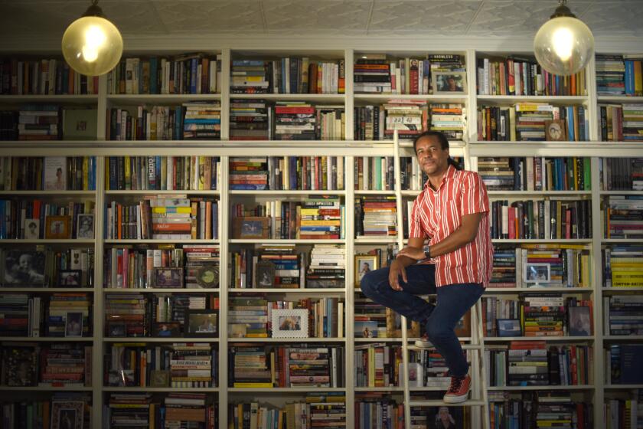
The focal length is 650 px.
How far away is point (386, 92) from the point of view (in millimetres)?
4473

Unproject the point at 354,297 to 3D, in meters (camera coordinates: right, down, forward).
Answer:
(0.22, 0.56, 4.36)

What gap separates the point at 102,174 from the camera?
14.2ft

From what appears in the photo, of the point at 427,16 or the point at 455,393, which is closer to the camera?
the point at 455,393

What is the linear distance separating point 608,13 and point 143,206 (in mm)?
3242

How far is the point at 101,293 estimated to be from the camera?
4.27 m

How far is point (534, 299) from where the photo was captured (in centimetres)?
434

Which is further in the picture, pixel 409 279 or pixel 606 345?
pixel 606 345

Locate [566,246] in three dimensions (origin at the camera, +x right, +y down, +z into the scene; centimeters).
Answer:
(168, 22, 447)

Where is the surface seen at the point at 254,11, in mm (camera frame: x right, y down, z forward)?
(-416, -1262, 4039)

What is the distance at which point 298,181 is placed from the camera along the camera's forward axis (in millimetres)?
4406

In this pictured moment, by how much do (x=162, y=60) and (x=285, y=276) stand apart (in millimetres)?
1723

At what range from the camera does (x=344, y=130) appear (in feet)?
14.6

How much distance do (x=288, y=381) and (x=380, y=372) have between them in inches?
23.7

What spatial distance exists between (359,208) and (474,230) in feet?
3.48

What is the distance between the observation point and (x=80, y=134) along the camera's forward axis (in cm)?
446

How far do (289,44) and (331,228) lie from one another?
4.23 feet

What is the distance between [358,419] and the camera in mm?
4250

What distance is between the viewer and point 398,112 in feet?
14.7

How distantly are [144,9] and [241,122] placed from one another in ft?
3.10

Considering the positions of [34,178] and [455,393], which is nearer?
[455,393]
